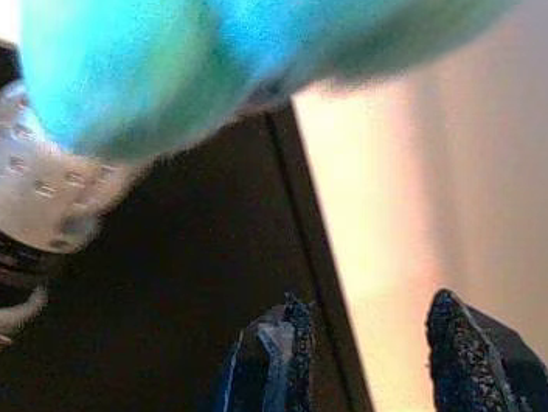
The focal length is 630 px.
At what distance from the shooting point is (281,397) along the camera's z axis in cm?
8.0

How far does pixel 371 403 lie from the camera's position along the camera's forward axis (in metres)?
0.85

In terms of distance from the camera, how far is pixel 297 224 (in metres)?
0.80

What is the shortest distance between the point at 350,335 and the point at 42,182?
653 millimetres

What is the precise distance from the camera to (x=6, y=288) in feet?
0.85

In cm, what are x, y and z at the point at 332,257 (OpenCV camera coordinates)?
(7.7, 6.7, 80.8)

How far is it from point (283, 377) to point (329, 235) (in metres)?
0.71

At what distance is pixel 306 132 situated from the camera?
716mm

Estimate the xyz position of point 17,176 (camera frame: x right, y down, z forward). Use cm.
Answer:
(-9.4, -1.1, 23.6)

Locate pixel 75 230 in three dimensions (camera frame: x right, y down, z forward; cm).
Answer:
(-8.0, 1.0, 25.7)

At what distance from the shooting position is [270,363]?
0.09 metres

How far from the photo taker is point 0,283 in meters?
0.26

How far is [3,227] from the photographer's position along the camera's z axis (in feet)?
0.81

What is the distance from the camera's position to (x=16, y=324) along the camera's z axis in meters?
0.27

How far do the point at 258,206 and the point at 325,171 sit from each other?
0.10 m
